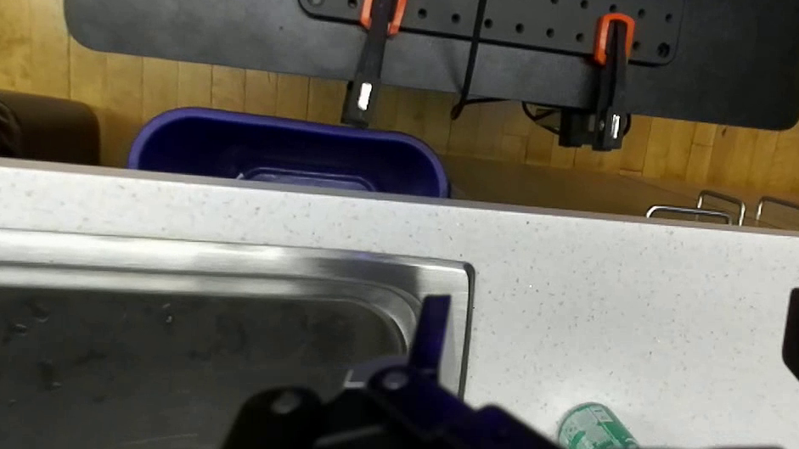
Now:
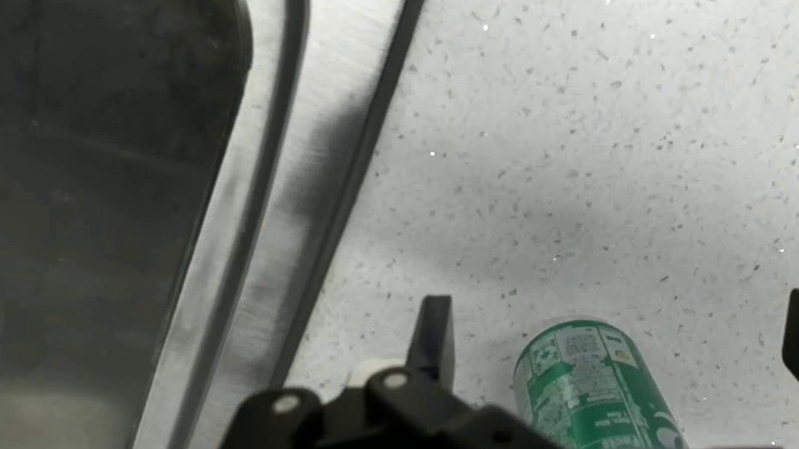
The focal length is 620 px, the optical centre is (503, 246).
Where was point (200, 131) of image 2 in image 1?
[341, 369]
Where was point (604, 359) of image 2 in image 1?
[597, 422]
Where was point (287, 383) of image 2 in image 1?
out of view
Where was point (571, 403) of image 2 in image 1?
[590, 448]
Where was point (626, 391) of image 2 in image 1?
[611, 435]
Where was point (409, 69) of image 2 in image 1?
[473, 329]
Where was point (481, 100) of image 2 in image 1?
[506, 330]
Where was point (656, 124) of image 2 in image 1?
[583, 312]
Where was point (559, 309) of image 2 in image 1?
[569, 404]
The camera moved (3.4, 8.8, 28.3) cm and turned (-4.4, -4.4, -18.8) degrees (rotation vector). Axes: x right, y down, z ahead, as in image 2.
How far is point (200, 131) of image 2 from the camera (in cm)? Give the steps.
Same point in image 1: (341, 369)
Lens distortion: small
Without the rotation = (341, 369) rotated by (4.4, 4.4, 18.8) degrees = (369, 270)
Parallax in x = 369 − 200 = 169 px
Pixels from centre = 369 − 503 = -134 px
Depth = (focal length × move right − pixels from centre × move ahead) ÷ parallax = (620 × 3.4 − (-134) × 28.3) ÷ 169 = (2108 − (-3792.2)) ÷ 169 = 5900.2 ÷ 169 = 34.9 cm
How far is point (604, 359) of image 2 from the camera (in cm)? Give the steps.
Same point in image 1: (597, 422)
Lens distortion: small
Without the rotation = (597, 422) rotated by (4.4, 4.4, 18.8) degrees = (589, 402)
Parallax in y = 402 − 359 = 43 px
Pixels from centre = 402 − 246 = 156 px
Depth = (focal length × move down − pixels from centre × move ahead) ÷ parallax = (620 × 8.8 − 156 × 28.3) ÷ 43 = (5456 − 4414.8) ÷ 43 = 1041.2 ÷ 43 = 24.2 cm
